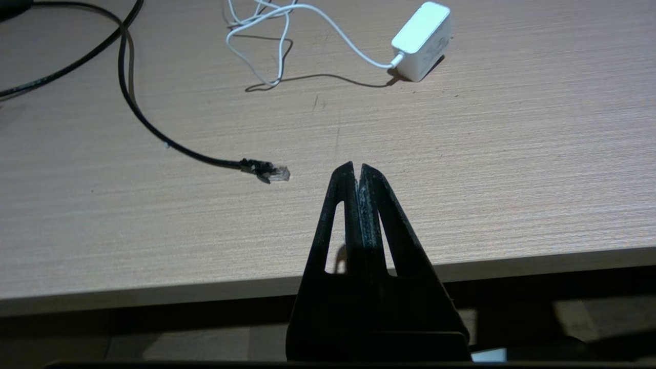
Less than 0.11 m from the camera: is that where the point at x=226, y=275 is? Reply YES or NO.
=> NO
If you stretched a string from the adapter @ x=421, y=40 straight to the point at x=73, y=215, how long would it be?
=> 0.325 m
What distance separates the adapter @ x=421, y=40 from the camera?
=> 0.283 m
Kindly provide the distance between the point at x=486, y=80 and the point at x=226, y=275.
=> 0.289 m
What distance separates the point at x=346, y=100 from the camera?
=> 0.321 m
